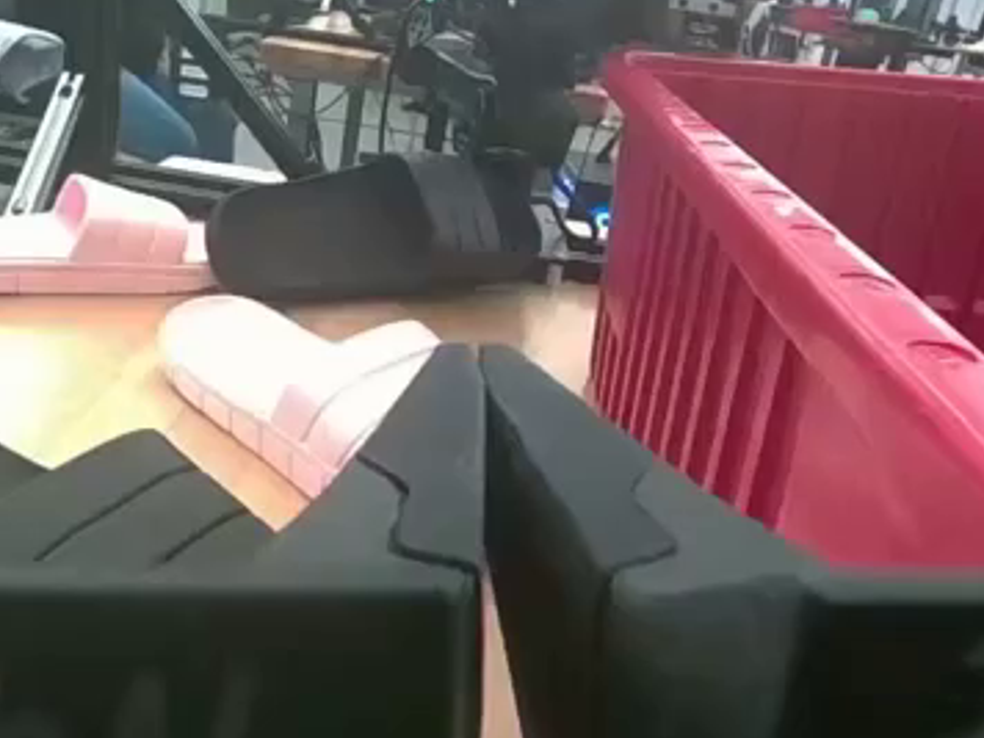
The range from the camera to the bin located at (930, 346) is 5.4 inches.
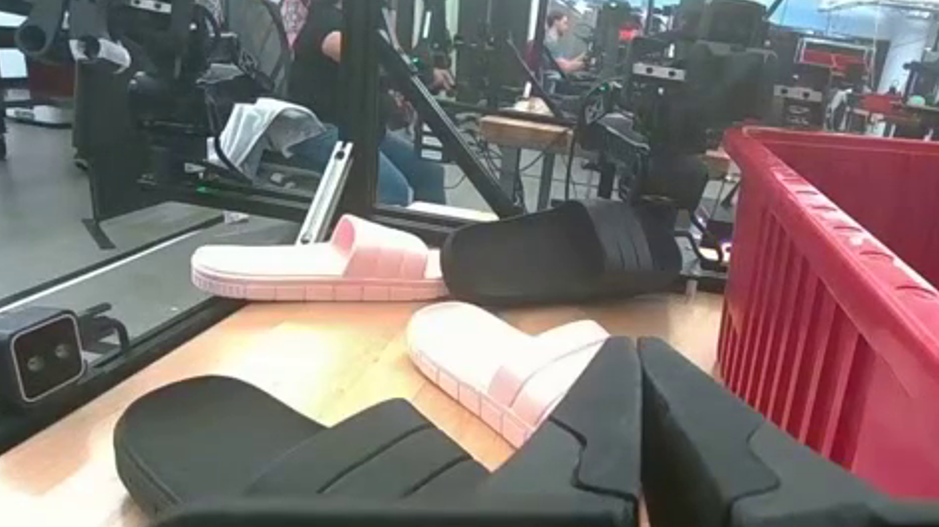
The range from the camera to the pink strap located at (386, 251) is 23.8 inches.
